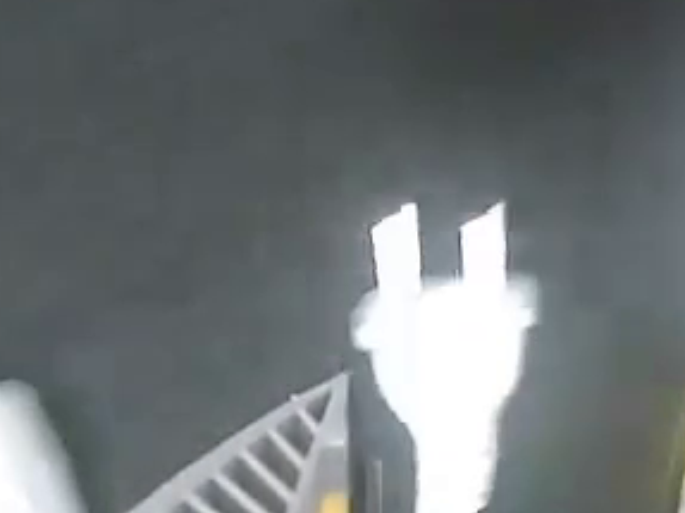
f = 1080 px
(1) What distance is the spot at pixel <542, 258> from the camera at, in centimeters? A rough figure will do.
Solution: 17 centimeters.
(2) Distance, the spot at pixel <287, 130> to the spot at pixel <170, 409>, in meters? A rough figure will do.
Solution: 0.05 meters.
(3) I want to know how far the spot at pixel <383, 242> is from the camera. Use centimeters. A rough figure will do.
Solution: 17 centimeters.
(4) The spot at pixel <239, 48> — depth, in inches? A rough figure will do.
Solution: 7 inches.
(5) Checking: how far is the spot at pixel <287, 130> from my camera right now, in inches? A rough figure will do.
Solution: 7 inches.
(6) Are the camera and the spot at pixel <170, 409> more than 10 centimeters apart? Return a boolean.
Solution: True
